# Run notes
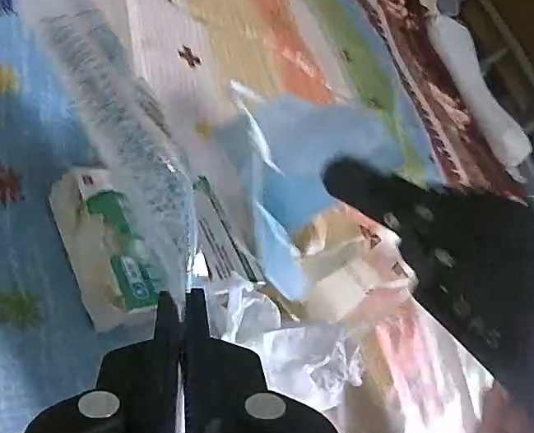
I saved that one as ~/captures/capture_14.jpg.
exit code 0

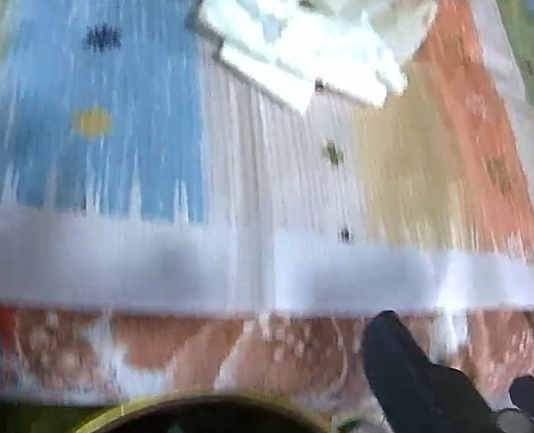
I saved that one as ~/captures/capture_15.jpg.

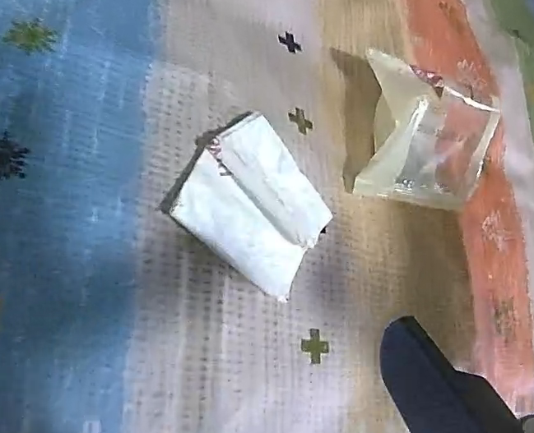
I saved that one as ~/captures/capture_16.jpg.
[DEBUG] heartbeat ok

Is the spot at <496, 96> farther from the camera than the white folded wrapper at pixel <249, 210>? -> yes
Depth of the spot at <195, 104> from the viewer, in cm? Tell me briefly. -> That's 23.0 centimetres.
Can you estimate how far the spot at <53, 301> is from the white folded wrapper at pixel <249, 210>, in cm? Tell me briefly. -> 9.1 centimetres
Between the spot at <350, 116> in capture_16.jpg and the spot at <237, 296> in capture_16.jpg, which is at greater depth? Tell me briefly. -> Farther: the spot at <350, 116> in capture_16.jpg
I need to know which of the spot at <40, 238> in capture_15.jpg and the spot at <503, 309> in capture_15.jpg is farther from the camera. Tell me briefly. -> The spot at <503, 309> in capture_15.jpg is deeper.
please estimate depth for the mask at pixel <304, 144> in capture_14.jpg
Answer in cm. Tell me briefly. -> The camera is 21.1 centimetres from the mask at pixel <304, 144> in capture_14.jpg.
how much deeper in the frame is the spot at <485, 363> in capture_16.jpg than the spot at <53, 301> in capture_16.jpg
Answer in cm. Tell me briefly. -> Looks like 13.1 centimetres.
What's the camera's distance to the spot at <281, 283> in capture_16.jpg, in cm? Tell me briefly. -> The spot at <281, 283> in capture_16.jpg sits about 22.0 centimetres away.
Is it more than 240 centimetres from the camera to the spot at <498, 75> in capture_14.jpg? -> no
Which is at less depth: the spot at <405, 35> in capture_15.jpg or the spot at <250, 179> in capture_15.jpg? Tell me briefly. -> Looks like the spot at <250, 179> in capture_15.jpg.
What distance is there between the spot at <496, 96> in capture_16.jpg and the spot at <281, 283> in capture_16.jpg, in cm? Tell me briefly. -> roughly 32.4 centimetres
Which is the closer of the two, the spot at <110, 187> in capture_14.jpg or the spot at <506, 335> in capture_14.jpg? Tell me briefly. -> It's the spot at <506, 335> in capture_14.jpg.
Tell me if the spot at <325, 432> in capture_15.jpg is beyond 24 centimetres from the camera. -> yes
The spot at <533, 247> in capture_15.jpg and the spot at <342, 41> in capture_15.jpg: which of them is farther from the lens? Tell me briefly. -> I think the spot at <533, 247> in capture_15.jpg.
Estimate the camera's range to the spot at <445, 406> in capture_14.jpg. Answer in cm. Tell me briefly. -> It's about 44.2 centimetres away.
